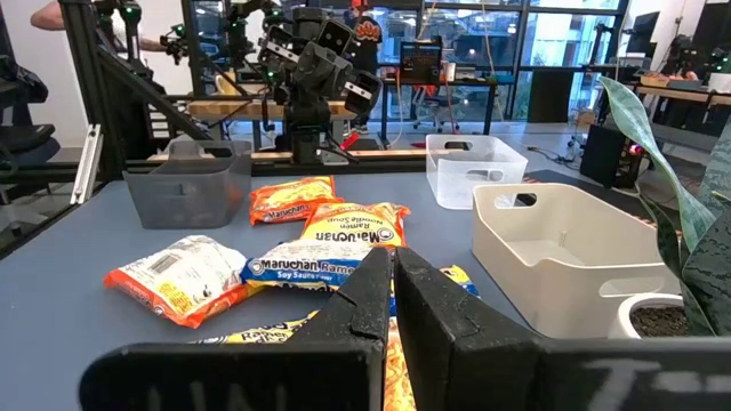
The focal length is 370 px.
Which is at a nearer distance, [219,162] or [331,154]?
[219,162]

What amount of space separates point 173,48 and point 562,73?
4327mm

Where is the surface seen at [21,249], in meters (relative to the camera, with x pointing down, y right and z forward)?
(0.056, -0.425, 0.462)

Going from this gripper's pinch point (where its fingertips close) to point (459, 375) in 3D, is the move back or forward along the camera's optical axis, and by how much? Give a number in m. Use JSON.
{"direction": "back", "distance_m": 0.054}

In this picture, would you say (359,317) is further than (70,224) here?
No

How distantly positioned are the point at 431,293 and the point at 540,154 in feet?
13.445

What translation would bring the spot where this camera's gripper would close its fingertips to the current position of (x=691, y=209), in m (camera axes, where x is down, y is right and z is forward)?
(-0.016, 0.165, 0.090)

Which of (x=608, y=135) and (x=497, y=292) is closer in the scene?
(x=497, y=292)

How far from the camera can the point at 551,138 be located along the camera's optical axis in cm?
434.2

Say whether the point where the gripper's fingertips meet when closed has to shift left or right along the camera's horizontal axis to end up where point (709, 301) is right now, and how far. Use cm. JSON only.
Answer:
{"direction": "right", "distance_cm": 18.1}

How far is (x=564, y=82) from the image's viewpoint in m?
4.656

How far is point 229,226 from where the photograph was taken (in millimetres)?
527

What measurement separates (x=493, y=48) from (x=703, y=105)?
2.404 metres

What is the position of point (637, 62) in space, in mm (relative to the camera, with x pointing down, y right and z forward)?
(-1286, 2485, 3365)

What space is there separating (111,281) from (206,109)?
5.262 ft

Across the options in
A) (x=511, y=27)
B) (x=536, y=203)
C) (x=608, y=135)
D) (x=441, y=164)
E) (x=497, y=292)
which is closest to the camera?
(x=497, y=292)

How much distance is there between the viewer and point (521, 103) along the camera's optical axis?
4.776 m

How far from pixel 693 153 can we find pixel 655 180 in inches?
12.40

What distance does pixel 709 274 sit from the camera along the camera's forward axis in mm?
198

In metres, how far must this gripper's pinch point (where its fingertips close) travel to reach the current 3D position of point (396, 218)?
0.378

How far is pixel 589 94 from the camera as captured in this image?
4.716 m

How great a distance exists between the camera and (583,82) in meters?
4.674

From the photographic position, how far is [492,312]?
68 millimetres

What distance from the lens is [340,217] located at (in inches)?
18.46

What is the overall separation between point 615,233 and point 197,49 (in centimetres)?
273.1

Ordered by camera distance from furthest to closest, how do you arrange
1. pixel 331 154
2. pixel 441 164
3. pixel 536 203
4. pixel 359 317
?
pixel 331 154 → pixel 441 164 → pixel 536 203 → pixel 359 317

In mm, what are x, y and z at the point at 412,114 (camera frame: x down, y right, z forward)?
(-1091, 600, 4587)
